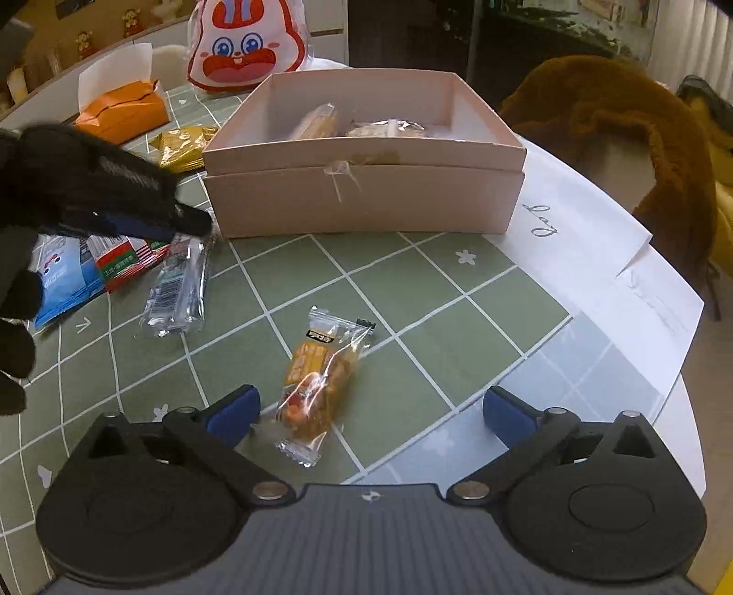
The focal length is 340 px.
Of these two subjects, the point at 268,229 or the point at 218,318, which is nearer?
the point at 218,318

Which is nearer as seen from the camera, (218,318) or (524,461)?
(524,461)

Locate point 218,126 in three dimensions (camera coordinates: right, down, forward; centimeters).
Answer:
(-19.8, -23.8, 36.8)

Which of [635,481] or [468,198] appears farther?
[468,198]

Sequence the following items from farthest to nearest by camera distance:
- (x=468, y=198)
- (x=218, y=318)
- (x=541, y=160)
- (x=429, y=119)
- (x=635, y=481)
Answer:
1. (x=429, y=119)
2. (x=541, y=160)
3. (x=468, y=198)
4. (x=218, y=318)
5. (x=635, y=481)

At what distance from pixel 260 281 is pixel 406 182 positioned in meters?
0.11

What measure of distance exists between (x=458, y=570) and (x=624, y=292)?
9.39 inches

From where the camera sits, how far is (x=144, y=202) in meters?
0.12

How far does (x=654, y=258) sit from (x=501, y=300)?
176 millimetres

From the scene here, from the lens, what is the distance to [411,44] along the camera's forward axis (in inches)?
72.70

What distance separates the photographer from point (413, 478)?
133 millimetres

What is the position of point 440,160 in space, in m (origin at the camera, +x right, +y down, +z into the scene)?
(0.041, -0.087, 0.184)

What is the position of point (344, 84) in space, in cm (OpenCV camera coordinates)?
(-2.8, -23.3, 30.1)

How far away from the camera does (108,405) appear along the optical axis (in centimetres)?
14.5

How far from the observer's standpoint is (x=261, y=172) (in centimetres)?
18.5

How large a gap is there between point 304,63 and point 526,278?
0.49m

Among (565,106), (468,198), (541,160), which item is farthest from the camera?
(565,106)

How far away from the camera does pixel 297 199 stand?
203 millimetres

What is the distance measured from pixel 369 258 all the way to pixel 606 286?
16.8 centimetres

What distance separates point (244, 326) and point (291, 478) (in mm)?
86

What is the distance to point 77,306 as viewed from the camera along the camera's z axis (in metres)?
0.19

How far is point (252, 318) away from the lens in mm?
182

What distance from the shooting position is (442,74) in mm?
294
